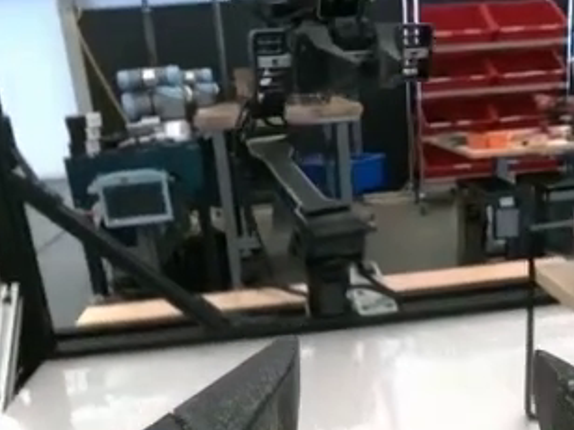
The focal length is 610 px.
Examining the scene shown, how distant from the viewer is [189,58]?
14.039ft

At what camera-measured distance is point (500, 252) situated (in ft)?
9.354

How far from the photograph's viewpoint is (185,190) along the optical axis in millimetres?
2737

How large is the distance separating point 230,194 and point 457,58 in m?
1.815

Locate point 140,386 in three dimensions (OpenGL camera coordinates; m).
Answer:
(-0.152, -0.181, -0.640)

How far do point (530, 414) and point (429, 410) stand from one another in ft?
0.291

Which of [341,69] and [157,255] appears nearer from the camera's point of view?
[341,69]

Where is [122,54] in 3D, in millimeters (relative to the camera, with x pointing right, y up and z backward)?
(-1109, 1085, -4335)

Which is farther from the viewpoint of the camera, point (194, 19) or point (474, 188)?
point (194, 19)

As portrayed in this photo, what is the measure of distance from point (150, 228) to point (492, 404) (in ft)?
7.842

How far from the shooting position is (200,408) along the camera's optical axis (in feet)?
0.252

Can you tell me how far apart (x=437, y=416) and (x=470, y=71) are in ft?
11.770

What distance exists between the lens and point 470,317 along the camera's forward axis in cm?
70.0

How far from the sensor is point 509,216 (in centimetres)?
280.8

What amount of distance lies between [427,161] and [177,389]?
3.247 meters

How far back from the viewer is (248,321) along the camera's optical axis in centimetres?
72.5

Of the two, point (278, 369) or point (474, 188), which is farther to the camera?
point (474, 188)

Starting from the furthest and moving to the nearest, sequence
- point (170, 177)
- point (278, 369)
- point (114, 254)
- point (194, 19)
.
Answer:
1. point (194, 19)
2. point (170, 177)
3. point (114, 254)
4. point (278, 369)

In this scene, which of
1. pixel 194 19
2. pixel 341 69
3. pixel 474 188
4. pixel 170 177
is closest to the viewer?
pixel 341 69

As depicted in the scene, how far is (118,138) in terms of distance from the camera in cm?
287.3

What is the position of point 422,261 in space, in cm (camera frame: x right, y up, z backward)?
(74.4, -25.7, -324.0)

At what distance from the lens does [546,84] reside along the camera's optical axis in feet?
12.386

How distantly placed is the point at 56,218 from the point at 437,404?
449 mm
